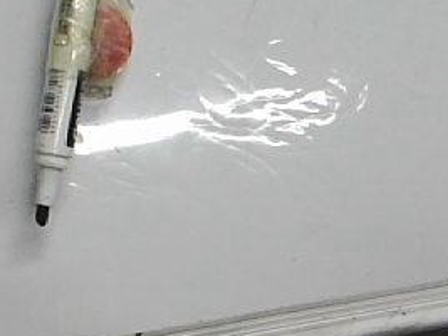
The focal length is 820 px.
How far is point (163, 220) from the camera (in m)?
0.33
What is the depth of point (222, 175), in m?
0.33
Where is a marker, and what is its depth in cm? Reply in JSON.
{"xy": [56, 125], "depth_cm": 30.1}
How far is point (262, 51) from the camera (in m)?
0.34
